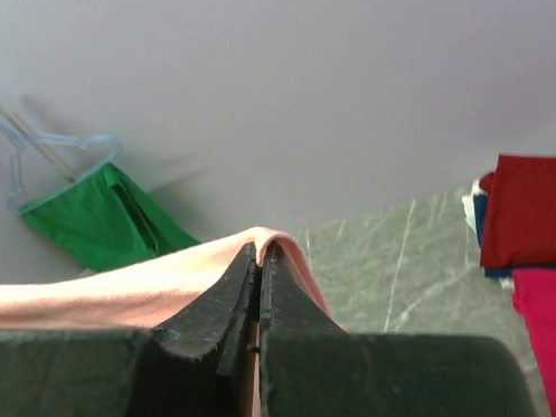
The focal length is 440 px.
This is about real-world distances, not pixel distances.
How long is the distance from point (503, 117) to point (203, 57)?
0.533 meters

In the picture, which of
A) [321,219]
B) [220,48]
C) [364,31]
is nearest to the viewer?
[364,31]

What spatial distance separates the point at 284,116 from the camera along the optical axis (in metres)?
0.817

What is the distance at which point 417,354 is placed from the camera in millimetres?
33

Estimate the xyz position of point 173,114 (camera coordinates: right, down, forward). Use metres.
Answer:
(-0.202, -0.183, 0.850)

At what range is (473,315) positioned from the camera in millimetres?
661

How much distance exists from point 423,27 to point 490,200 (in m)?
0.296

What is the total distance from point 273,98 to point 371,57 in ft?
0.614

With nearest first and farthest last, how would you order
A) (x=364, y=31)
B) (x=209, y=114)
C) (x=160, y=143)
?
(x=364, y=31)
(x=209, y=114)
(x=160, y=143)

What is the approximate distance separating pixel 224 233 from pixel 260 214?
0.116 meters

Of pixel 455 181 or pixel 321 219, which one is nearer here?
pixel 455 181

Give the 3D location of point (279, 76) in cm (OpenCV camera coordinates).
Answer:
(0.2, -23.1, 76.4)

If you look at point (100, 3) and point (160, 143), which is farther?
point (160, 143)

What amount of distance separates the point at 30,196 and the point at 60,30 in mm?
441

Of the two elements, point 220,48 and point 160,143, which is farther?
point 160,143

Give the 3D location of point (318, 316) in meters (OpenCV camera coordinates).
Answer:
(0.008, 0.021, 0.086)

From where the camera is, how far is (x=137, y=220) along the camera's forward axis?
0.921 m

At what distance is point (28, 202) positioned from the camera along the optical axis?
39.71 inches

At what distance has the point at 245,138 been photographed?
0.862 meters

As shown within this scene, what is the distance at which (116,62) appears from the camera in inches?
31.14

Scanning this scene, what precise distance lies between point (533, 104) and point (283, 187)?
0.482m

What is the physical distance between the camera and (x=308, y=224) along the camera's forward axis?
99.1cm

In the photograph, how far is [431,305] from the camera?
0.709 metres
